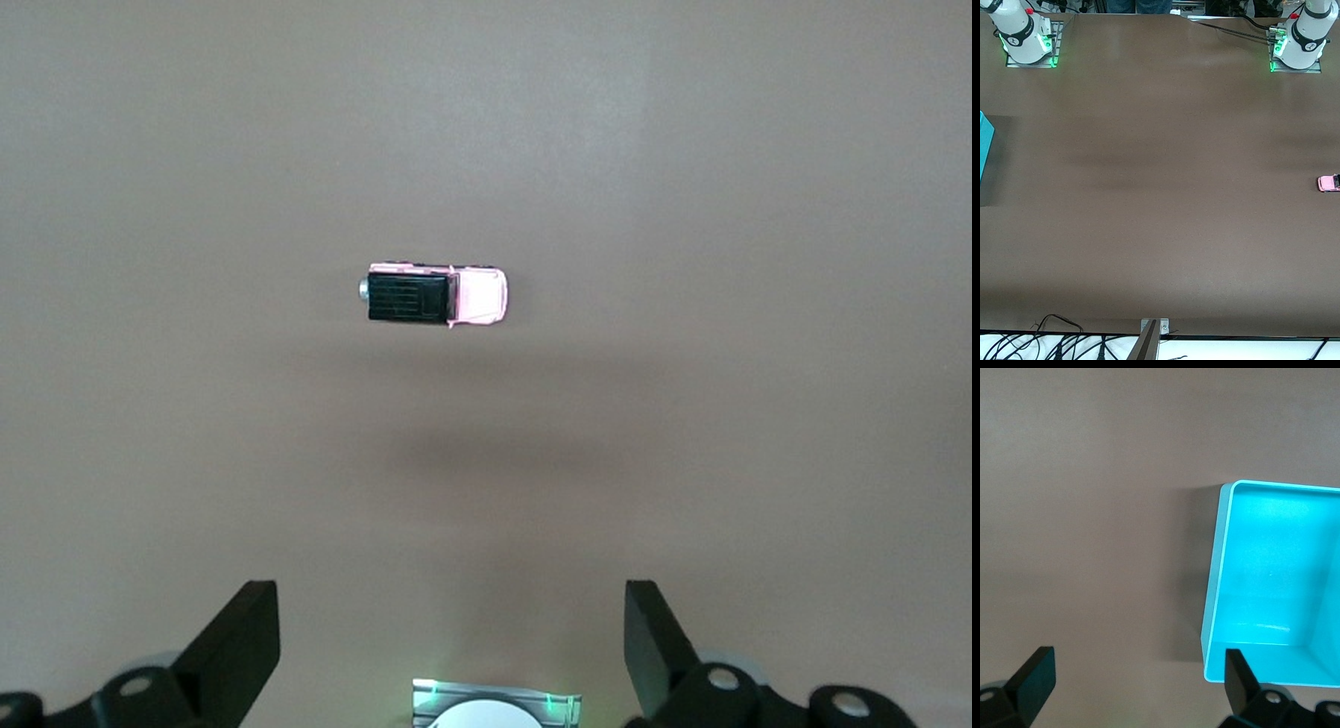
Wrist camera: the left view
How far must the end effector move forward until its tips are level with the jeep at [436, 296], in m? 0.363m.
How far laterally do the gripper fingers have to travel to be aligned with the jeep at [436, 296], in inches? Left 1.5in.
